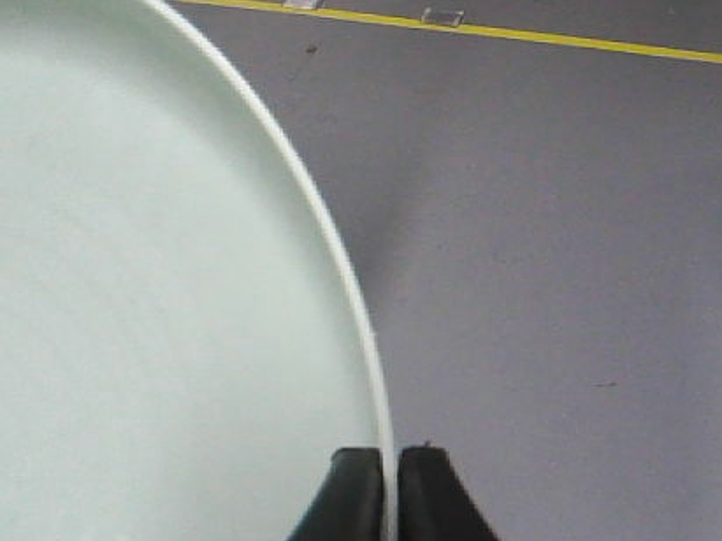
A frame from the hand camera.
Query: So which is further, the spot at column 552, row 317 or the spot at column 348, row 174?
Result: the spot at column 348, row 174
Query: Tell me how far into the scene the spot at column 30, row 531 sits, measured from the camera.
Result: 16 cm
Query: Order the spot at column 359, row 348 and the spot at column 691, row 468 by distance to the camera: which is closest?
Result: the spot at column 359, row 348
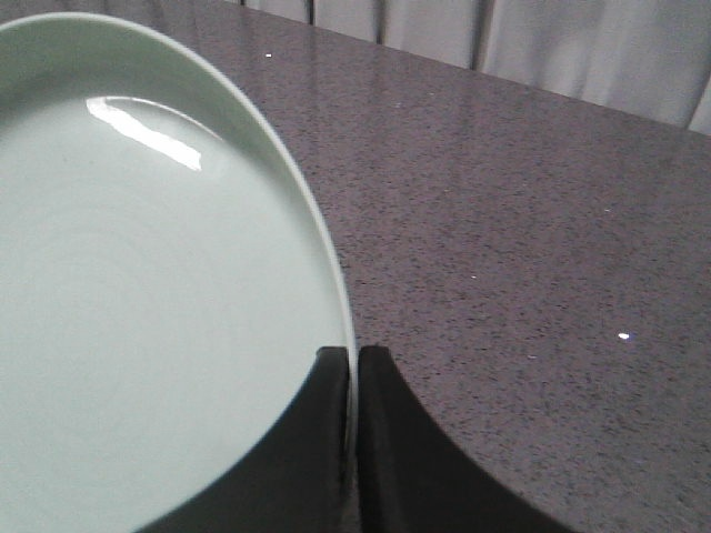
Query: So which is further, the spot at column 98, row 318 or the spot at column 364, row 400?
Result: the spot at column 98, row 318
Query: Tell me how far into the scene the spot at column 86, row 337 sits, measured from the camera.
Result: 16 cm
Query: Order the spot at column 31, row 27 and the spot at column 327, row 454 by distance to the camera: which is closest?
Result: the spot at column 327, row 454
